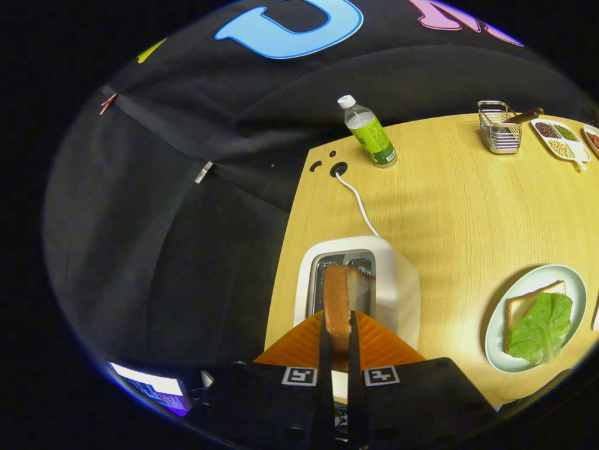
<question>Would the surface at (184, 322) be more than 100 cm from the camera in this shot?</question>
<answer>No</answer>
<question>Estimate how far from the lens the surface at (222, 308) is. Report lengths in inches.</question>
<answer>27.5 in</answer>
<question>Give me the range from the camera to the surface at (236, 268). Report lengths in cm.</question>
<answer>79.0 cm</answer>
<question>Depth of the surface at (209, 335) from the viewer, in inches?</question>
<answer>24.6 in</answer>
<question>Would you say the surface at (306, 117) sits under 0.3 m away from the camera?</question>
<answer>No</answer>
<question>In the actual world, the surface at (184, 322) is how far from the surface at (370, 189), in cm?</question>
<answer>78.6 cm</answer>
